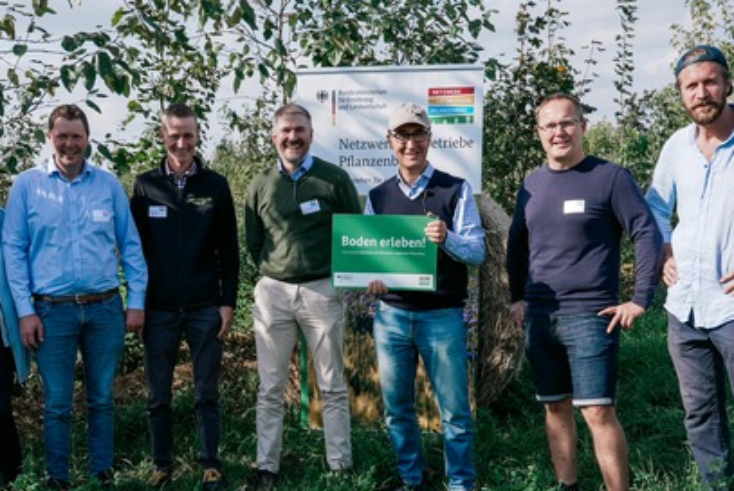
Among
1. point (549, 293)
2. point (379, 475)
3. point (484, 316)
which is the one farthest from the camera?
point (484, 316)

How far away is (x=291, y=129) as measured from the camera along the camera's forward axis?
16.1ft

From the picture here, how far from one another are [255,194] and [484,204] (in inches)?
75.8

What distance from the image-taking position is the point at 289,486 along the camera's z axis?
4915 millimetres

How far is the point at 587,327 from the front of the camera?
421 centimetres

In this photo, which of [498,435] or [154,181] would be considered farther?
[498,435]

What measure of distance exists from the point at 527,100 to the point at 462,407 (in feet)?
16.1

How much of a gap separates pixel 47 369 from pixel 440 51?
4.33 metres

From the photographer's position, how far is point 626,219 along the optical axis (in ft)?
13.8

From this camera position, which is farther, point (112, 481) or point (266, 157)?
point (266, 157)

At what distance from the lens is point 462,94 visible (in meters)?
5.84

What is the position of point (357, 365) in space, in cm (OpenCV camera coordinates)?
(-6, 79, 612)

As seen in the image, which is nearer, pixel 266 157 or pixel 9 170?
pixel 9 170

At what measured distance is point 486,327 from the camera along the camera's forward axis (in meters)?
6.54

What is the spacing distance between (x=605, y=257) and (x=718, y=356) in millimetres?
641

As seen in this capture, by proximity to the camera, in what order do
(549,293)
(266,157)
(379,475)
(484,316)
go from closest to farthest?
(549,293) → (379,475) → (484,316) → (266,157)

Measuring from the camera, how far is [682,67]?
3966 mm

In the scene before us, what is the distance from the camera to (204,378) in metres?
5.01

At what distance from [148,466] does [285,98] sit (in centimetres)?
328

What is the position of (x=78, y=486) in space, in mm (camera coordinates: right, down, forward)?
(-1402, 1168, 4435)

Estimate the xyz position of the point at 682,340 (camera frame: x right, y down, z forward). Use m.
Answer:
(1.37, 0.41, 4.13)

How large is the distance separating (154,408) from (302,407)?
133 centimetres

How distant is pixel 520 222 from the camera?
449cm
